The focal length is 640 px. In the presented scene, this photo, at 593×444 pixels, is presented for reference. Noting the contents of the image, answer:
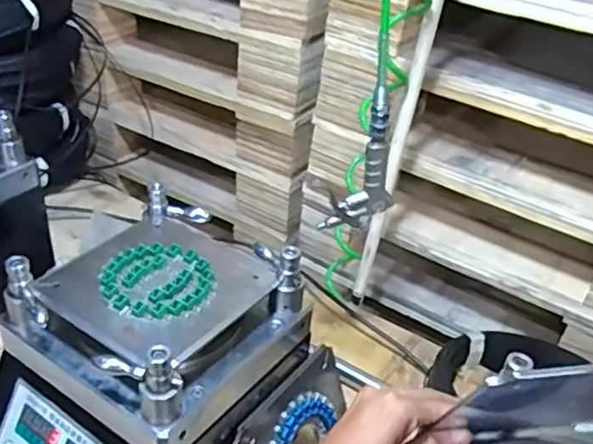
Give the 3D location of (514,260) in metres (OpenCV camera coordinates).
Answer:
(0.326, 0.061, 0.991)

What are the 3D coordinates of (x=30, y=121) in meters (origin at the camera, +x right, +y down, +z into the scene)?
(-0.486, -0.182, 1.161)

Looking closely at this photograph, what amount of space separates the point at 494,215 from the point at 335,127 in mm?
307

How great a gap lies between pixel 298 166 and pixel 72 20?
0.507 m

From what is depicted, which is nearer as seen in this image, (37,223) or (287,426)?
(287,426)

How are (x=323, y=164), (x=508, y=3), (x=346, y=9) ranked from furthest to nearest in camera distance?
(x=323, y=164)
(x=346, y=9)
(x=508, y=3)

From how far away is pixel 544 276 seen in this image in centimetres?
96.6

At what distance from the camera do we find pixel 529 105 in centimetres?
86.0

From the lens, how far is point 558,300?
92.6 cm

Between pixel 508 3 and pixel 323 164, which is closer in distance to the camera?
pixel 508 3

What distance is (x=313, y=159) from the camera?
3.527 ft

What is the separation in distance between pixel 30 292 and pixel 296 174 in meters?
0.640

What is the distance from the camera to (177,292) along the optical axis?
57.3 centimetres

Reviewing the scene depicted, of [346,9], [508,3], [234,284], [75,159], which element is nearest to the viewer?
[234,284]

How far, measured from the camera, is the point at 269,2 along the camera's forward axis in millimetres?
1007

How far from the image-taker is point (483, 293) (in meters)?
1.113

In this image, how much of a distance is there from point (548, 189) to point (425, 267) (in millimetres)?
315

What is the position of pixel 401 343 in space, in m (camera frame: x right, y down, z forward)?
(0.152, 0.181, 0.940)

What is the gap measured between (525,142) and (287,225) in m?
0.426

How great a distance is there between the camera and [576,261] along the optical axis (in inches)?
39.86

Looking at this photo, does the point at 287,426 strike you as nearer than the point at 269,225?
Yes

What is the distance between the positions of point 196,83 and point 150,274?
0.662 metres

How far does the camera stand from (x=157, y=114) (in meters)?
1.290
